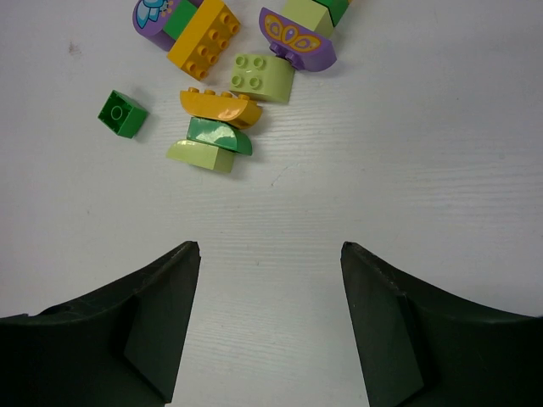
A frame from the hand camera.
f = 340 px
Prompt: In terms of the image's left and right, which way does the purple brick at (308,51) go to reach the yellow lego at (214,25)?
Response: left

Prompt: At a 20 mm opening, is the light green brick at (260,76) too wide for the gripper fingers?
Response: yes

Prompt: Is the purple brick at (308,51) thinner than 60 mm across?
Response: yes

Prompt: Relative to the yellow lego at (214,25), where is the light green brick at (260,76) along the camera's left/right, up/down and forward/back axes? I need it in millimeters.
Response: right 38 mm, down 44 mm and back 4 mm

